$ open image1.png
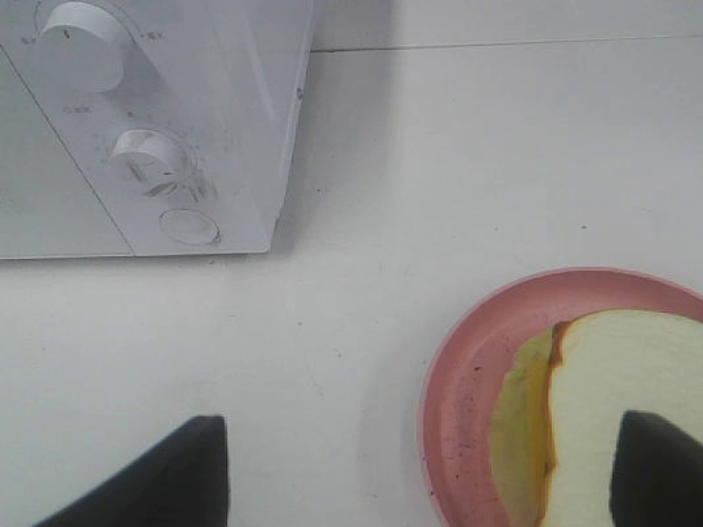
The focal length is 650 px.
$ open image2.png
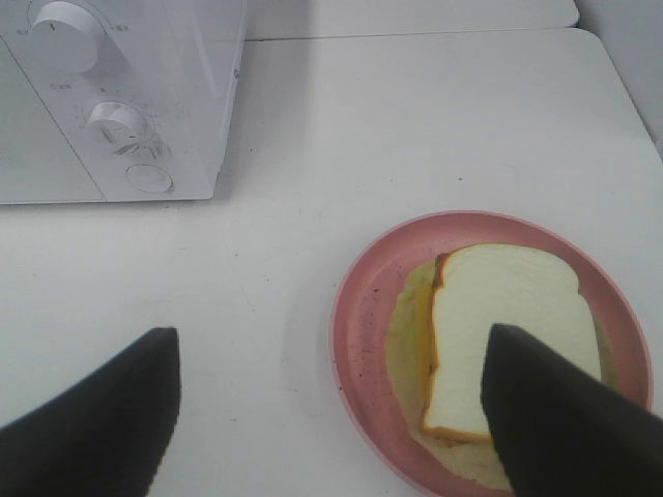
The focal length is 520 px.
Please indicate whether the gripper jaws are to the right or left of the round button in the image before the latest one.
right

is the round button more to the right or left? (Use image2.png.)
left

